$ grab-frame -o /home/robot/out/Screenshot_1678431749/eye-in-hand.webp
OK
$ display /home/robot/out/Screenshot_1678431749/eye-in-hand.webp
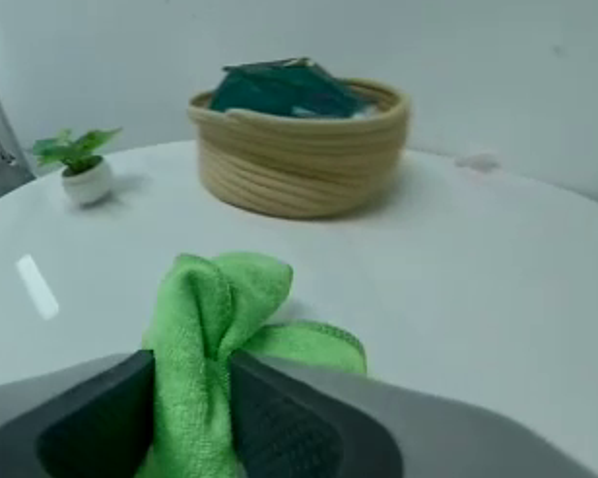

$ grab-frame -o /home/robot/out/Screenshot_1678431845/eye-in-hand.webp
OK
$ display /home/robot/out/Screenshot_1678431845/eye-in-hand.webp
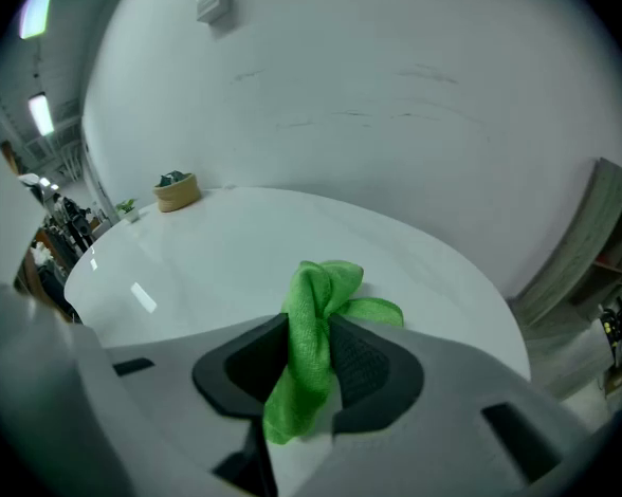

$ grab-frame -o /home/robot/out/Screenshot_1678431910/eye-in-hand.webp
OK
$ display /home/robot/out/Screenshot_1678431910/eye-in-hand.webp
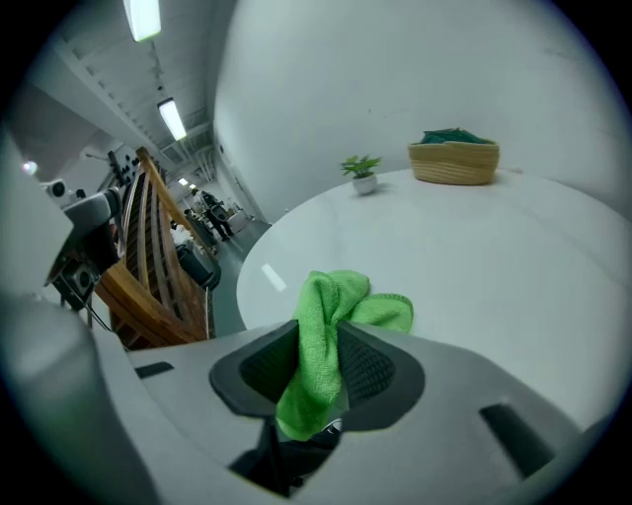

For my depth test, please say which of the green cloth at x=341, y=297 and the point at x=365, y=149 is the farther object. The point at x=365, y=149.
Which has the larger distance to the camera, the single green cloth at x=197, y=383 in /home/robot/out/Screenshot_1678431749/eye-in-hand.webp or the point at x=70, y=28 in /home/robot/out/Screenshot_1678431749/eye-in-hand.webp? The point at x=70, y=28 in /home/robot/out/Screenshot_1678431749/eye-in-hand.webp.
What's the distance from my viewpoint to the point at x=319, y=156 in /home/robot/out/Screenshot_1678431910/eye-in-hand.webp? Approx. 74.2 cm.
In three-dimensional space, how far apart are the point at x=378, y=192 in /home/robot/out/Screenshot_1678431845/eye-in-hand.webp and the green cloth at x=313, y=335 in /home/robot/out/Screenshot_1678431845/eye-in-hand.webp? Approx. 36.3 cm.
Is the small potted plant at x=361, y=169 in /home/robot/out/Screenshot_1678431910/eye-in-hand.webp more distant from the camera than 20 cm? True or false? True.
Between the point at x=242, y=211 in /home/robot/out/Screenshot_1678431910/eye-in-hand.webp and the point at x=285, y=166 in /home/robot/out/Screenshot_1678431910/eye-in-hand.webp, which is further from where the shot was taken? The point at x=242, y=211 in /home/robot/out/Screenshot_1678431910/eye-in-hand.webp.
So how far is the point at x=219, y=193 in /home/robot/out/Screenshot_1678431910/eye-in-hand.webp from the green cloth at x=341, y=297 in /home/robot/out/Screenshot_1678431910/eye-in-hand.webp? Approx. 488.5 cm.
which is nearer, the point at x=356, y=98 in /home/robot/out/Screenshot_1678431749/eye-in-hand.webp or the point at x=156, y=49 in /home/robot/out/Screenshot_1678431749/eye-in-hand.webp The point at x=356, y=98 in /home/robot/out/Screenshot_1678431749/eye-in-hand.webp.
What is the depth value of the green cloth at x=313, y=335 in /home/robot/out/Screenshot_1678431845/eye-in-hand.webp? Approx. 10.0 cm.
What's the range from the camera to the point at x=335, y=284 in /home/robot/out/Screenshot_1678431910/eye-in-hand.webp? Approx. 12.0 cm.
